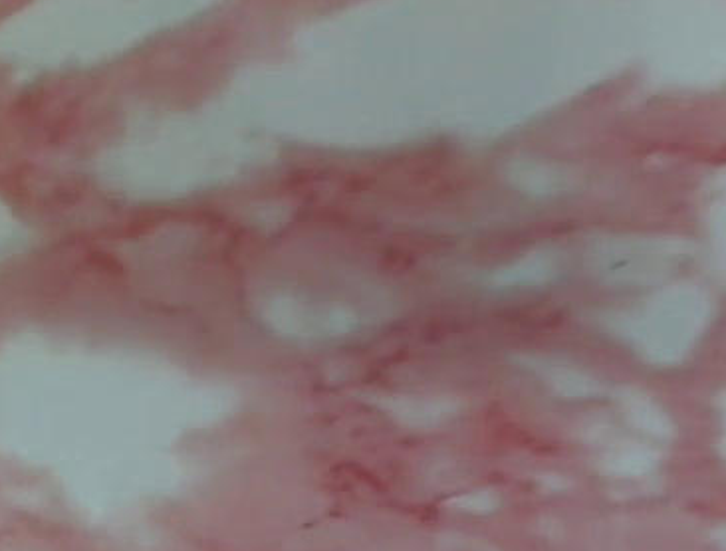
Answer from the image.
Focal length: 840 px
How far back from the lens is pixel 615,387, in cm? About 18.9cm
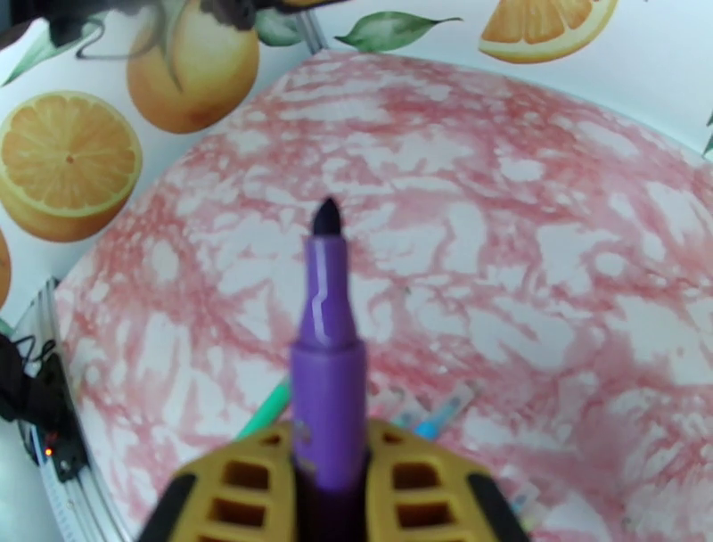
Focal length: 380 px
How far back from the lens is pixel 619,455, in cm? About 16.2cm
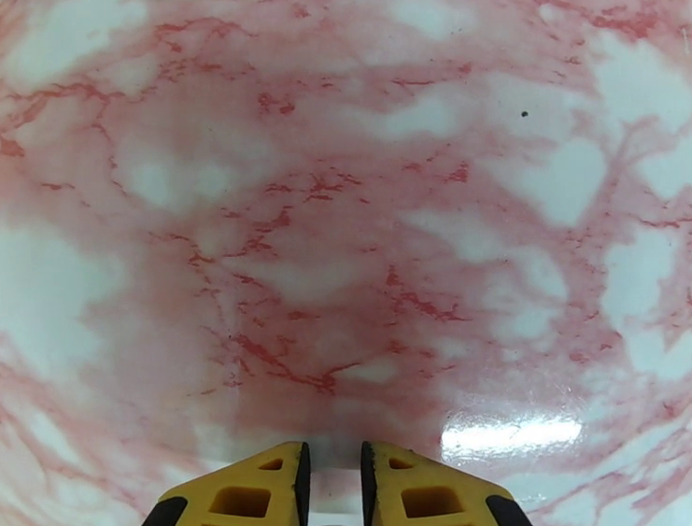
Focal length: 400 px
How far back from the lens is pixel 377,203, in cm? About 7.9cm
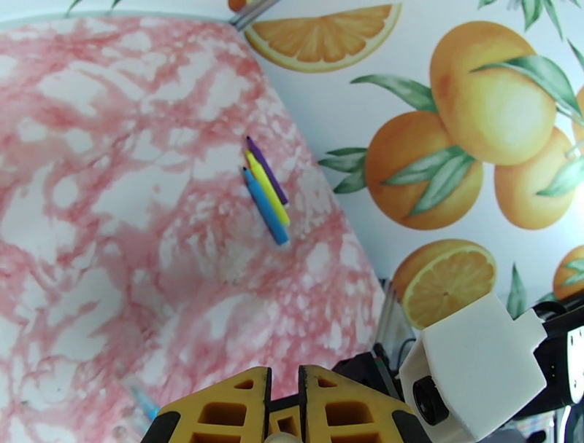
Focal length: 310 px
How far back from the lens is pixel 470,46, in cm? About 43.4cm
